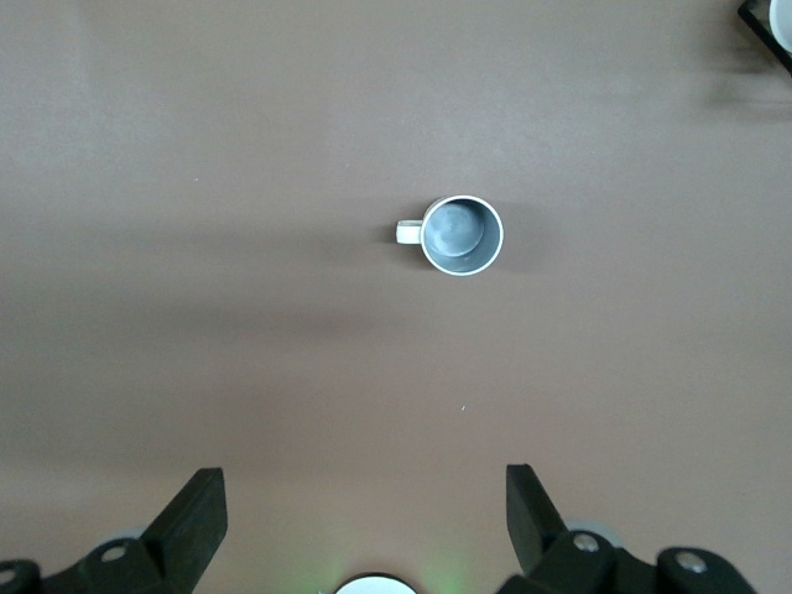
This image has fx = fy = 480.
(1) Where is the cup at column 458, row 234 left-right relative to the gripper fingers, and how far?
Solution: 8.6 cm to the right, roughly.
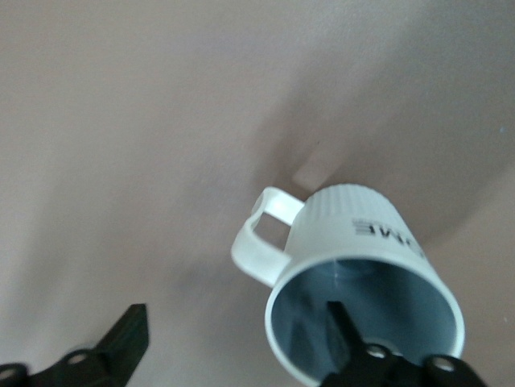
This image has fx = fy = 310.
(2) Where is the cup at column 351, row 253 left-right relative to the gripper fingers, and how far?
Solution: 4.9 cm to the right, roughly.
